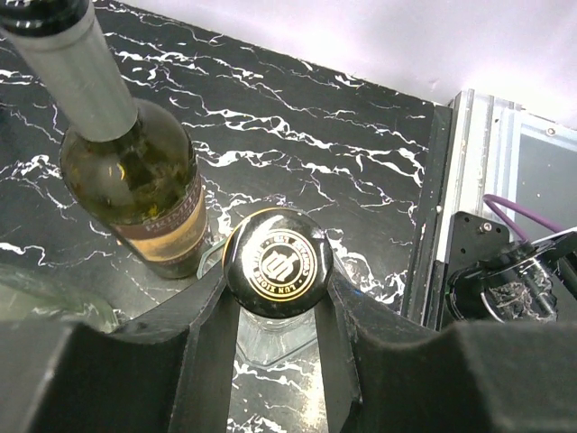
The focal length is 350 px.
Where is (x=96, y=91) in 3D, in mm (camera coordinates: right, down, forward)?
(-71, -49, 134)

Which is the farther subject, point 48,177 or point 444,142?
point 444,142

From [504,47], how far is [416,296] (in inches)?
12.17

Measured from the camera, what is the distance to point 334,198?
41.1 centimetres

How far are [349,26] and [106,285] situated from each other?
41.0cm

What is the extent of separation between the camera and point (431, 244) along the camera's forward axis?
0.412 metres

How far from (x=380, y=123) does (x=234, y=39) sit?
22.6cm

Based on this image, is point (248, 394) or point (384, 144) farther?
point (384, 144)

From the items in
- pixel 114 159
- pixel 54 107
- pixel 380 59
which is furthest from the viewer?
pixel 380 59

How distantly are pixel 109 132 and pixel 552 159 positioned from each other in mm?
541

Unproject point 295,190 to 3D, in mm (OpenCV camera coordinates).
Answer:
(15, -33, 408)

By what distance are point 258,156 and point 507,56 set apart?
324mm

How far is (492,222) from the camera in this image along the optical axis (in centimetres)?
41.9

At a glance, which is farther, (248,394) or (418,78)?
(418,78)

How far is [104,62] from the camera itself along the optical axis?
0.426ft

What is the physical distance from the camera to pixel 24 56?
4.51 inches

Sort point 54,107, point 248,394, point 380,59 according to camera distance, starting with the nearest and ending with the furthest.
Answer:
1. point 248,394
2. point 54,107
3. point 380,59

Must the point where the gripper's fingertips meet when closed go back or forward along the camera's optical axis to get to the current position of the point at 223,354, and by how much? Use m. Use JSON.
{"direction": "back", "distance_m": 0.047}

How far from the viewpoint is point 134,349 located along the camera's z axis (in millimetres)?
43

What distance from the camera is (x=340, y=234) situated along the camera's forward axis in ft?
1.300

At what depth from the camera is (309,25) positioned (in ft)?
1.485

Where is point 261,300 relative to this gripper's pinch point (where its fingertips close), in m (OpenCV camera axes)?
(-0.003, 0.003, -0.058)

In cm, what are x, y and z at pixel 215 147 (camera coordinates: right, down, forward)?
(-7.9, -8.5, 41.6)

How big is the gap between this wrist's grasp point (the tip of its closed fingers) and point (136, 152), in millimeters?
91

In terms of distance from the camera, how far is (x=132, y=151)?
0.570ft

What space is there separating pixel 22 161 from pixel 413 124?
468 millimetres

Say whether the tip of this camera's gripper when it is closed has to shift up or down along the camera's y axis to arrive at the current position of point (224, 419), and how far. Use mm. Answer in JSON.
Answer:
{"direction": "down", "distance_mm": 44}
